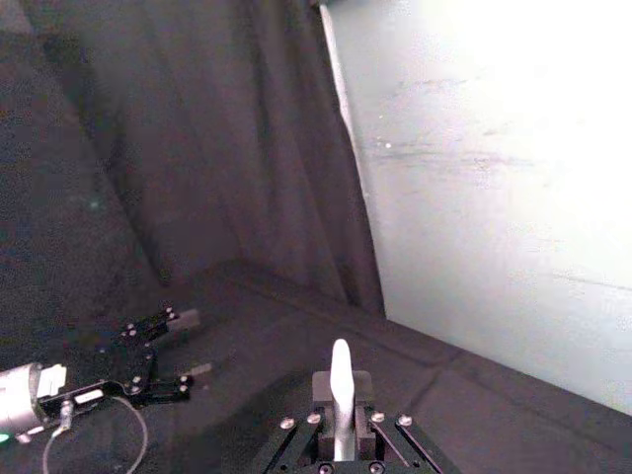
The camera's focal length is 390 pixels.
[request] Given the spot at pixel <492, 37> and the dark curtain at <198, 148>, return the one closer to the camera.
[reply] The spot at pixel <492, 37> is closer to the camera.
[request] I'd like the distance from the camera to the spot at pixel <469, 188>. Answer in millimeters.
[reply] 708 mm.
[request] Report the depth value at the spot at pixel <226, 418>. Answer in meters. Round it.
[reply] Maybe 0.45 m.
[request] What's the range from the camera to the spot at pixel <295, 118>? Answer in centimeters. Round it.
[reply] The depth is 83 cm.
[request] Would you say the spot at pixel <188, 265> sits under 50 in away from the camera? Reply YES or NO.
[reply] YES
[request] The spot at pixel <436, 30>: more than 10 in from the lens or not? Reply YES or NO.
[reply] YES
